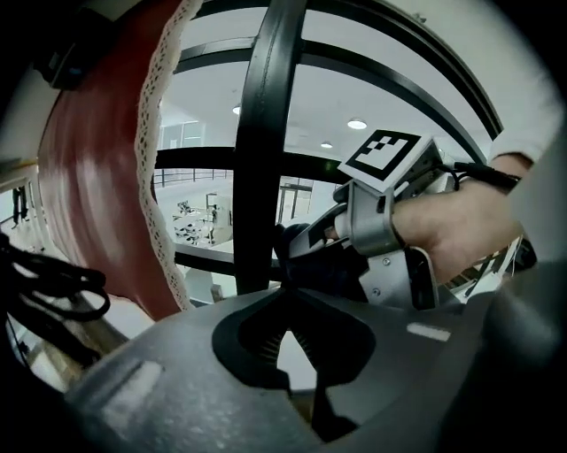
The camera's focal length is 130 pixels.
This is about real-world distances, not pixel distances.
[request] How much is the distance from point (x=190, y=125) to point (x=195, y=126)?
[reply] It's about 0.18 m.
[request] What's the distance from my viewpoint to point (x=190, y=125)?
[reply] Maybe 3.53 m.
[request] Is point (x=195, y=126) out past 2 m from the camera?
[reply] Yes
